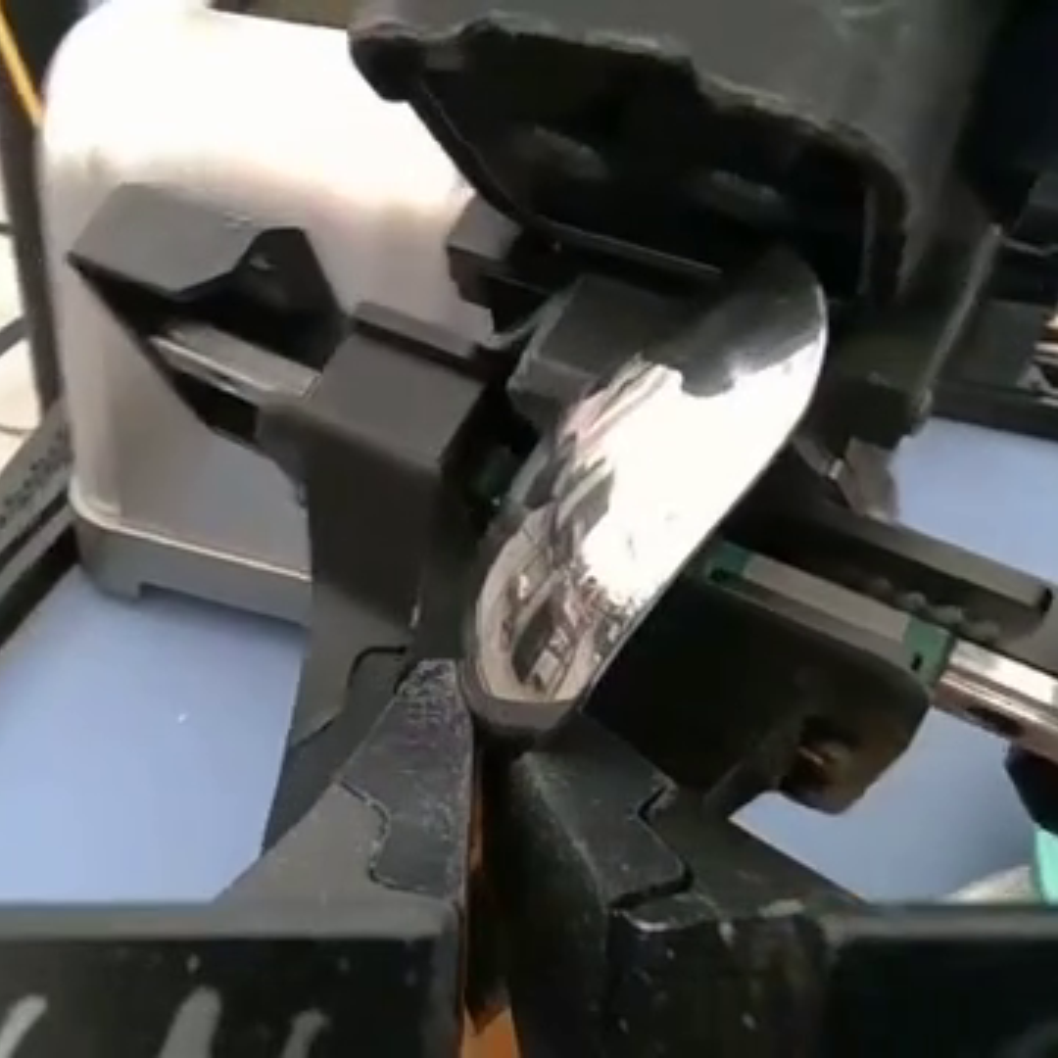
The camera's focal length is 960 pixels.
The shiny silver spoon near (659, 451) — how long is it (cm)? No need to be exact.
=> 5
camera to the shiny silver spoon near (659, 451) distance pls
Measure in cm. No need to be exact.
=> 9
